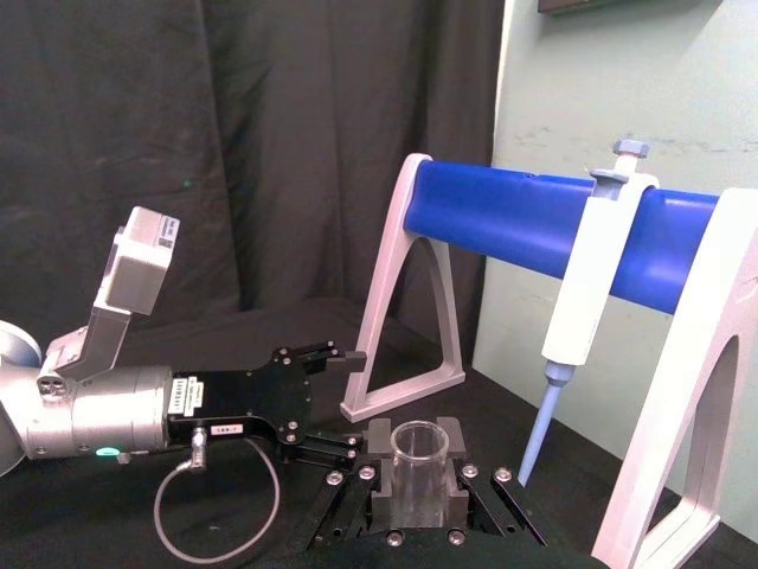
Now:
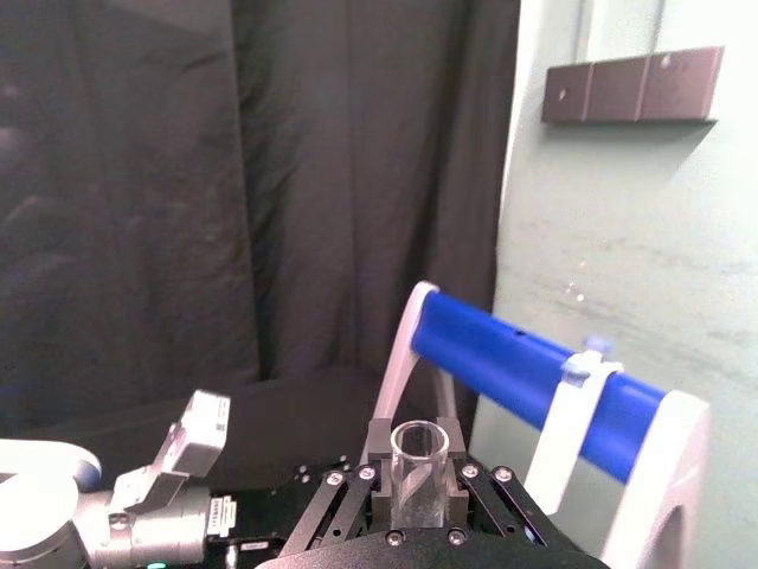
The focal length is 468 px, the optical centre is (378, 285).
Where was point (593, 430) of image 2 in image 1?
[627, 262]
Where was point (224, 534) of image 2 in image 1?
[189, 413]
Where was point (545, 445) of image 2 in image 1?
[571, 278]
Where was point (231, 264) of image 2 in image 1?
[202, 176]
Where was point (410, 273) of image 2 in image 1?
hidden
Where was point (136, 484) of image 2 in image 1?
[72, 344]
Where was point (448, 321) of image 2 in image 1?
[446, 186]
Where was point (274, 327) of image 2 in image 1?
[254, 252]
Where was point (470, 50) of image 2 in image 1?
out of view
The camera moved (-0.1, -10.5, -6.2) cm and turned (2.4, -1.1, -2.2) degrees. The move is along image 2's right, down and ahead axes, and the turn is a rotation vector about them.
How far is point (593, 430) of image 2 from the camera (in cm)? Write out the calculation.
Match in image 1: (627, 262)
Lens distortion: small
Without the rotation = (627, 262) rotated by (-2.4, 1.1, 2.2) degrees = (639, 291)
Disparity in y = 291 - 430 = -139 px
Pixels from centre = 291 - 285 = 6 px
Depth = (focal length * move down - pixels from centre * move ahead) / disparity = (468 * (-10.5) - 6 * (-6.2)) / (-139) = (-4914 - (-37.2)) / (-139) = -4876.8 / (-139) = 35.1 cm
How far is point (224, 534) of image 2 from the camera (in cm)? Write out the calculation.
Match in image 1: (189, 413)
Lens distortion: small
Without the rotation = (189, 413) rotated by (-2.4, 1.1, 2.2) degrees = (192, 426)
Disparity in y = 426 - 534 = -108 px
Pixels from centre = 426 - 285 = 141 px
Depth = (focal length * move down - pixels from centre * move ahead) / disparity = (468 * (-10.5) - 141 * (-6.2)) / (-108) = (-4914 - (-874.2)) / (-108) = -4039.8 / (-108) = 37.4 cm
